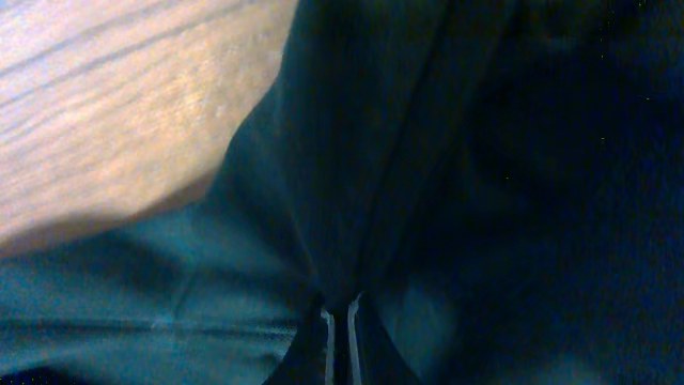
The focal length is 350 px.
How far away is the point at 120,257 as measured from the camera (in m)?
0.15

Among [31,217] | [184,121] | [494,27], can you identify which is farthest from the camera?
[31,217]

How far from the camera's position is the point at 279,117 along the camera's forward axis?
0.12 m

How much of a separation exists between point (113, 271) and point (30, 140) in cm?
6.6

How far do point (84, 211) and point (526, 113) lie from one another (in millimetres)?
175

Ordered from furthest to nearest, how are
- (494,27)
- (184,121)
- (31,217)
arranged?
(31,217) > (184,121) > (494,27)

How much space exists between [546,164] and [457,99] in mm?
36

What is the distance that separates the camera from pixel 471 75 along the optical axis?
0.11 metres

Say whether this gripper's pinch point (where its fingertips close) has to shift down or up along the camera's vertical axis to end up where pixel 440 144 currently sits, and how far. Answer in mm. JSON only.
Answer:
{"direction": "up", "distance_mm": 50}

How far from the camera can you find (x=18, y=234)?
0.514ft

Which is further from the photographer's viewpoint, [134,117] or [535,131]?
[134,117]

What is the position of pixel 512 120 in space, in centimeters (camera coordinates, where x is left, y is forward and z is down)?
(-5.7, 11.3, -2.3)

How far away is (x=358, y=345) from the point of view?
67 mm

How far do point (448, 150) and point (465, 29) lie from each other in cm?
3.9

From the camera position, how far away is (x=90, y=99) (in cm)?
13.8

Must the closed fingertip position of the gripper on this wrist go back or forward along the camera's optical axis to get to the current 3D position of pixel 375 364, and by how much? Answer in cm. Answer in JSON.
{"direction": "back", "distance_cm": 3.5}

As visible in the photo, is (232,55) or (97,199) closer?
(232,55)

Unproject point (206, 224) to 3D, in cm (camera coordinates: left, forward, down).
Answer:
(5.2, 13.6, 1.3)

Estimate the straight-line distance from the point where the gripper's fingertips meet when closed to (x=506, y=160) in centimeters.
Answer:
7.5

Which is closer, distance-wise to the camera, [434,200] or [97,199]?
[434,200]

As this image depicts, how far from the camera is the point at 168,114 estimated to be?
13.0 centimetres

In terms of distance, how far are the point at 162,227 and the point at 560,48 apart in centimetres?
15.5

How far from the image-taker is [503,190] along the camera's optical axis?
0.12m

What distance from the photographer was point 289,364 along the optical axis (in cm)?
6.0

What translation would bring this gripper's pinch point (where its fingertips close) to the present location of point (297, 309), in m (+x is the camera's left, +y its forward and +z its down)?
(0.016, 0.039, 0.011)

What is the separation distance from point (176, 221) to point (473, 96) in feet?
0.39

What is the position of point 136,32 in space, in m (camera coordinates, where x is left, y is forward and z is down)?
(0.076, 0.128, -0.059)
